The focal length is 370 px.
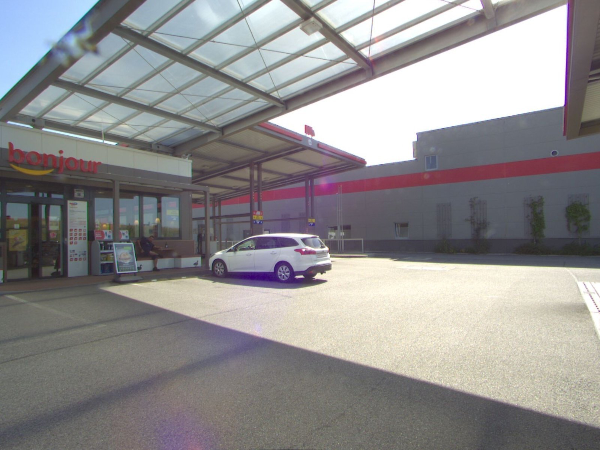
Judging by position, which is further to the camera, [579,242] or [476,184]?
[476,184]

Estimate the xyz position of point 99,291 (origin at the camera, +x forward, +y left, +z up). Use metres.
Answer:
(9.09, 5.06, -1.61)

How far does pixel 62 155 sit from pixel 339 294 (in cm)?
835

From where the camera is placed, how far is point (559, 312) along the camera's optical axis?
735 centimetres

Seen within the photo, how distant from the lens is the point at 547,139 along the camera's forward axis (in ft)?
80.9

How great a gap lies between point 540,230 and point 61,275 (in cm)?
2677

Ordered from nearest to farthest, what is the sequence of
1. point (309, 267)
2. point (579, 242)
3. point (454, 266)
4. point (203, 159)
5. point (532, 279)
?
1. point (309, 267)
2. point (532, 279)
3. point (454, 266)
4. point (203, 159)
5. point (579, 242)

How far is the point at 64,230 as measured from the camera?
1150 cm

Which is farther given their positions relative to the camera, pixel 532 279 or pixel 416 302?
pixel 532 279

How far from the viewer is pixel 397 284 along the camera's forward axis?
37.0 ft

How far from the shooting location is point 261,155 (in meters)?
22.3

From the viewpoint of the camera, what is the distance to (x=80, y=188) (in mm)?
11785

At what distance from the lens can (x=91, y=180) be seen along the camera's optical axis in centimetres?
1216

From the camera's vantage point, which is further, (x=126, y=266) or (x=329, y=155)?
(x=329, y=155)

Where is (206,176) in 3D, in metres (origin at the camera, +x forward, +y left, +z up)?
(24.54, 6.25, 3.10)

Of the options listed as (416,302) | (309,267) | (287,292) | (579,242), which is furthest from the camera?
(579,242)

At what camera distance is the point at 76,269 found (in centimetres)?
1167

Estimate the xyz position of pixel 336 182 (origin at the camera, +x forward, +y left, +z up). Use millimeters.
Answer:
(33529, -3242, 3743)

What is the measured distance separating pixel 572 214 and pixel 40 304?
2780 cm

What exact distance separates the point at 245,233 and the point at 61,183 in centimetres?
2867

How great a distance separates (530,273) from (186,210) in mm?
13930

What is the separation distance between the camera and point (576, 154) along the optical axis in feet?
78.1

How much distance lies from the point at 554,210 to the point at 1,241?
94.0 feet
